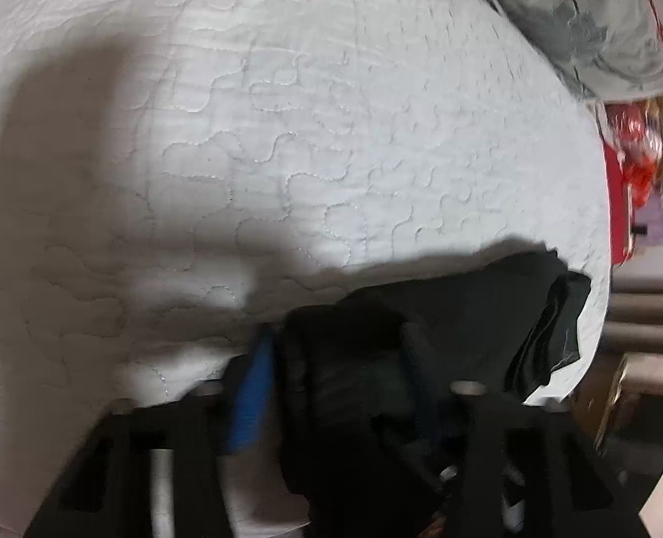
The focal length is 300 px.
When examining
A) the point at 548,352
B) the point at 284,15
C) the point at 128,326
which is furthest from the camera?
the point at 548,352

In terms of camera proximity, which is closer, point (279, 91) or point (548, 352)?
point (279, 91)

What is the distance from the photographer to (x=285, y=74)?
12.0cm

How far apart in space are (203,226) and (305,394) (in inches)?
2.96

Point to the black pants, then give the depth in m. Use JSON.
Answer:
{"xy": [450, 323], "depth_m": 0.144}

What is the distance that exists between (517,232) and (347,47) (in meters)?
0.189

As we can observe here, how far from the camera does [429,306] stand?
13.9 centimetres

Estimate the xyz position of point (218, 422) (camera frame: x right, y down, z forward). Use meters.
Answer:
(-0.032, 0.044, 0.074)

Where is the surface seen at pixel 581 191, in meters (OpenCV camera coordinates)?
(0.377, -0.111, 0.331)

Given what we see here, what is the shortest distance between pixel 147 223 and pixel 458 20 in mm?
286

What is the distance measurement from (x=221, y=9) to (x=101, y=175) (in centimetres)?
10.0

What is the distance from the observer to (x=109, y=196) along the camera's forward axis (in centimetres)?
8.9

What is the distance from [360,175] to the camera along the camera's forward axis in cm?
14.1

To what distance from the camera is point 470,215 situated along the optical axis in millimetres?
181

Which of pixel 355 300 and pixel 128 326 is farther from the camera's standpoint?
pixel 355 300

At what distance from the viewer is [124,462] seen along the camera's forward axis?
0.161 feet

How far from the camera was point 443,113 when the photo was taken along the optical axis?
16.9 cm

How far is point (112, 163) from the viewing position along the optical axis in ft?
0.290

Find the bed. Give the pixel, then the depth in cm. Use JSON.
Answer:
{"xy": [253, 126], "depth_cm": 11.5}
